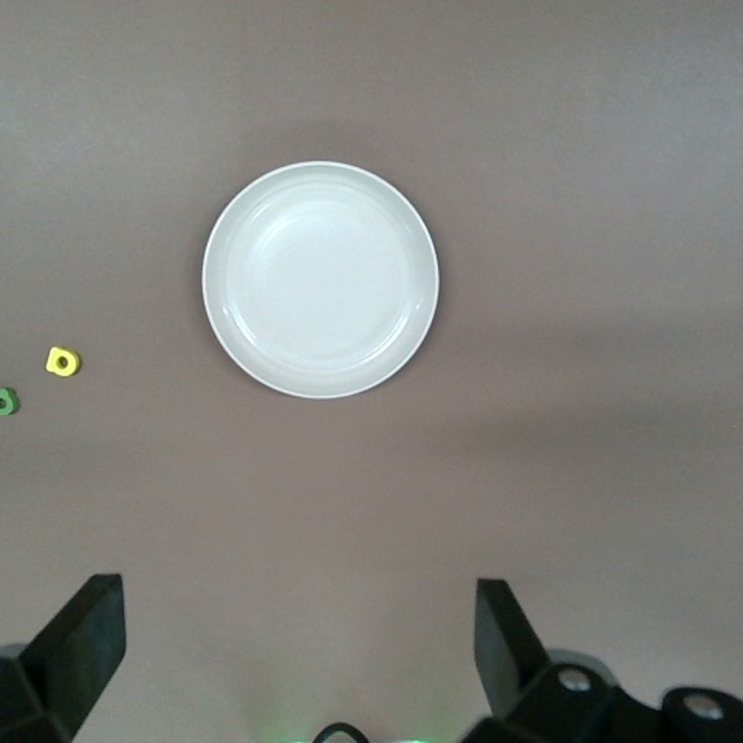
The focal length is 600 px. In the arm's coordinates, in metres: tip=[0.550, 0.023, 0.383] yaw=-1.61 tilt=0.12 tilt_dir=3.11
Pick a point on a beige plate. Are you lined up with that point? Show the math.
Beige plate: pixel (319, 280)
Going straight down, the gripper lands at: (326, 339)
Offset right in the picture ≈ -0.005 m
Offset up in the picture ≈ 0.052 m
Picture right, in the arm's axes = (cos(yaw), sin(yaw)) = (cos(-1.61), sin(-1.61)) = (-0.039, -0.999)
Picture up, in the arm's axes = (-sin(yaw), cos(yaw)) = (0.999, -0.039)
Move = offset right × picture right + offset up × picture up = -0.005 × (-0.039, -0.999) + 0.052 × (0.999, -0.039) = (0.052, 0.003) m
Goal = tip + move = (0.550, 0.023) + (0.052, 0.003) = (0.602, 0.026) m
Length of the move = √(0.052² + 0.003²) = 0.052 m
Lined up (within 0.02 m)? 0.052 ≥ 0.02, so no
